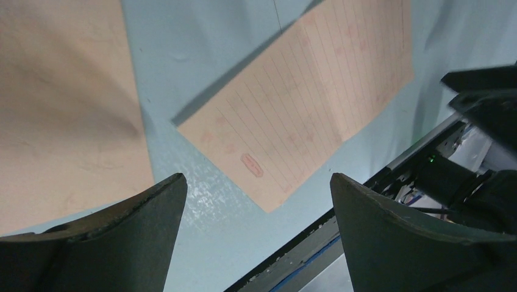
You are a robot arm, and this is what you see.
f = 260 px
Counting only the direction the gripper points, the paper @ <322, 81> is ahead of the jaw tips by 3.6in.
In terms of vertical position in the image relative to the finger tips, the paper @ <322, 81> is further up.
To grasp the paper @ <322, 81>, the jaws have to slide right.
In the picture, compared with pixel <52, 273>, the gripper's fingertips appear higher.
